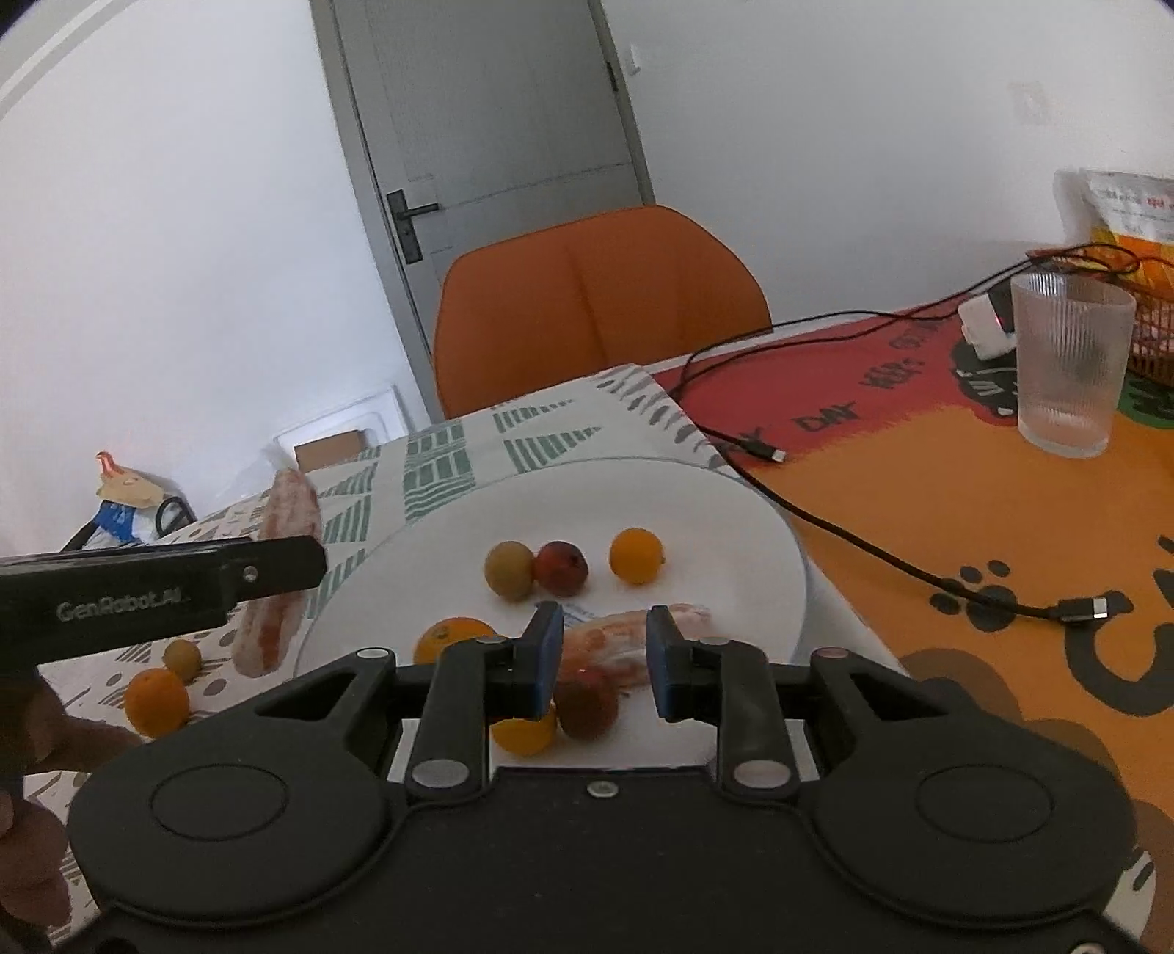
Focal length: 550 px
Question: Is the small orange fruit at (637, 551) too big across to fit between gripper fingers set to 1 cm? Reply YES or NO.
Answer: YES

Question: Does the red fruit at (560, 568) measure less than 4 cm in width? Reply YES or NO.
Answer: YES

